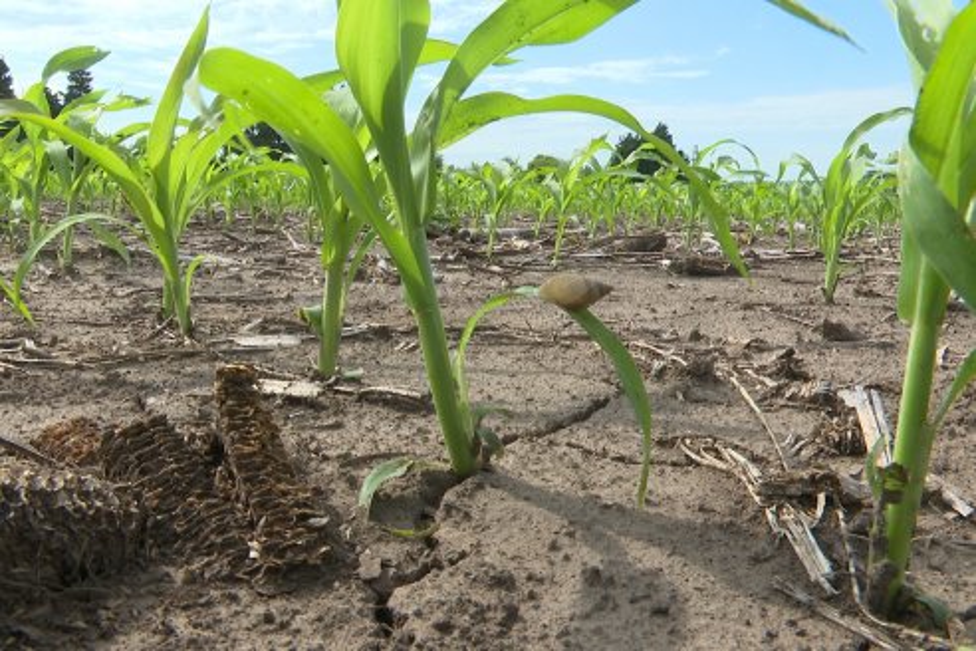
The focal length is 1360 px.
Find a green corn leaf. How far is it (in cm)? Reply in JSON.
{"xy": [308, 131], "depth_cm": 39.0}
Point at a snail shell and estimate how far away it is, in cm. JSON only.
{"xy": [572, 290], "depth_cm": 36.3}
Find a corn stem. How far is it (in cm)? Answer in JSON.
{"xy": [915, 425], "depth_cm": 34.3}
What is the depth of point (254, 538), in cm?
38.8
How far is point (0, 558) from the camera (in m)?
0.35
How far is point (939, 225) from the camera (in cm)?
30.4
